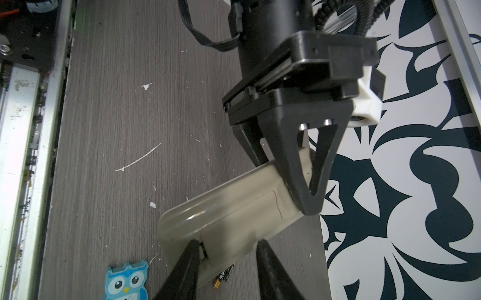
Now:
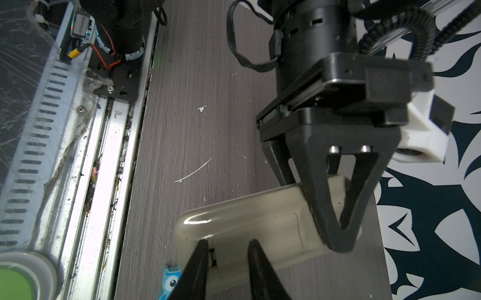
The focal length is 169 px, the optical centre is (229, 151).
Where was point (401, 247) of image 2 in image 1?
[331, 212]
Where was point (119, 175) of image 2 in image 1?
[30, 167]
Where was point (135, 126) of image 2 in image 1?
[52, 103]
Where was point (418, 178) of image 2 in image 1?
[343, 155]
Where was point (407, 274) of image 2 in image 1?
[335, 233]
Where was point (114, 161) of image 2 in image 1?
[20, 149]
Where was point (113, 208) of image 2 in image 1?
[25, 210]
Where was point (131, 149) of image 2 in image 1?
[47, 133]
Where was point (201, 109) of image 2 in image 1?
[146, 86]
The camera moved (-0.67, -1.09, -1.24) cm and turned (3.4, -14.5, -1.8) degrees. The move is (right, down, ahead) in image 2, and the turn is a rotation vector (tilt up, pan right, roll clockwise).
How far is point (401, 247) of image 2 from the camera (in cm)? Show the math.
In image 1: (331, 212)
Lens distortion: small, but non-square pixels can throw off triangulation
Estimated depth ≈ 50.6 cm
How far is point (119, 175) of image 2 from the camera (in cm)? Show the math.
In image 1: (30, 167)
Lens distortion: small
Without the rotation = (30, 167) rotated by (-3.4, 14.5, 1.8) degrees = (109, 168)
Disparity in x = 109 − 119 = -10 px
Pixels from centre = 109 − 229 = -120 px
Depth = (focal length × move right − pixels from centre × move ahead) ÷ disparity = (169 × (-0.67) − (-120) × (-1.24)) ÷ (-10) = (-113.23 − 148.8) ÷ (-10) = -262.03 ÷ (-10) = 26.2 cm
